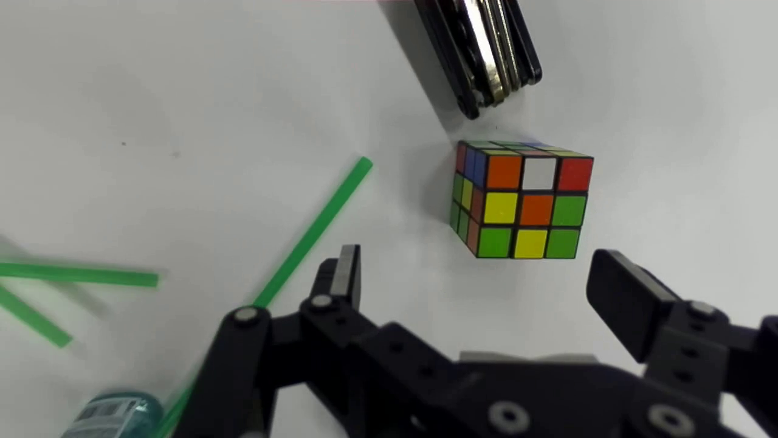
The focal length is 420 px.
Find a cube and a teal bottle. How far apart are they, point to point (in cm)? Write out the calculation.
Cube: pixel (519, 199), depth ≈ 19.9 cm
Teal bottle: pixel (120, 414), depth ≈ 26.1 cm
Gap in the image plane ≈ 26.6 cm
Depth gap = 26.1 - 19.9 = 6.2 cm
Distance = √(gap in the image plane² + depth gap²) = √(26.6² + 6.2²) = 27.3 cm
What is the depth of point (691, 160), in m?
0.263
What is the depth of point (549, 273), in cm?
28.0
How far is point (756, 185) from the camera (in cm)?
27.2
